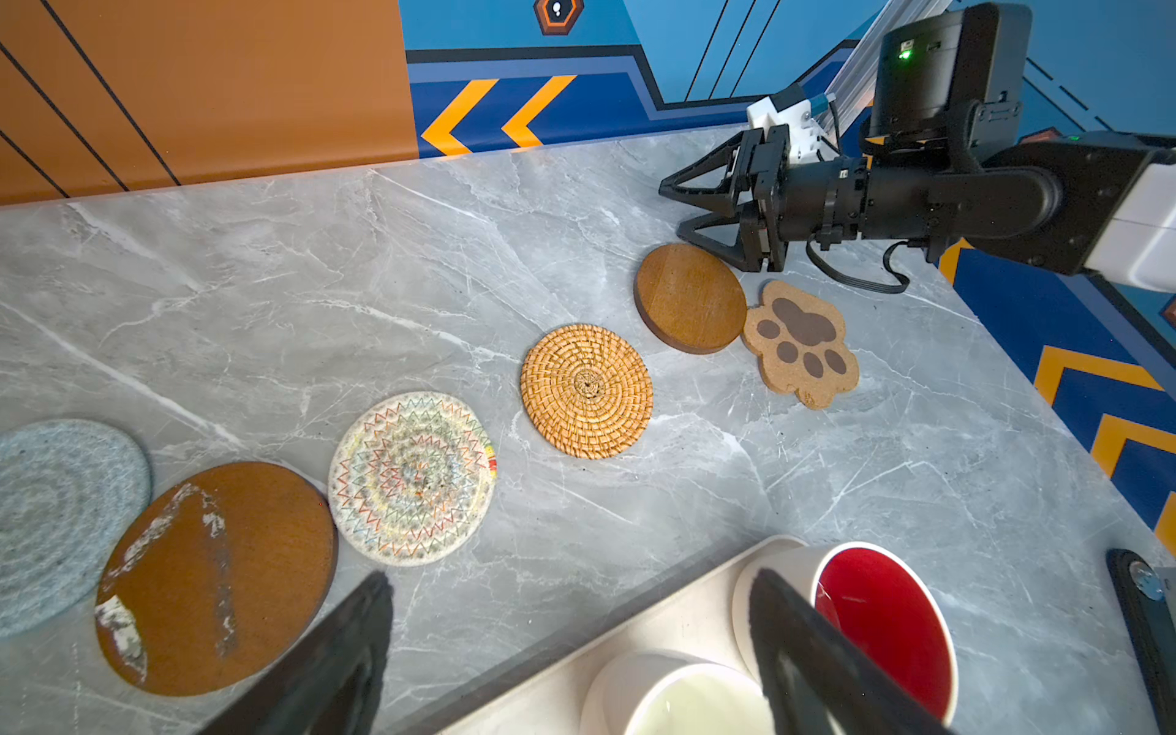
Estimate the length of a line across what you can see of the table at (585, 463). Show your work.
Physical size ≈ 43.4 cm
Opposite edges: (585, 143), (585, 641)
Size in the image = 641 - 143 = 498 px
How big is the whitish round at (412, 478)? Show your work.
Physical size ≈ 10.6 cm
Opposite edges: (367, 411), (458, 547)
Size in the image = √((458 - 367)² + (547 - 411)²) = 164 px
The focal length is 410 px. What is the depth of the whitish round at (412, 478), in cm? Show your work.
Depth = focal length × physical size / size in the image = 410 × 10.6 / 164 = 26.5 cm
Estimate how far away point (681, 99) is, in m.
0.503
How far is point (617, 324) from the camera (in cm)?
36.4
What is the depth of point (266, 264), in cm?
32.2
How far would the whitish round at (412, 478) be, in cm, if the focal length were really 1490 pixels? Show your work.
Depth = focal length × physical size / size in the image = 1490 × 10.6 / 164 = 96.3 cm
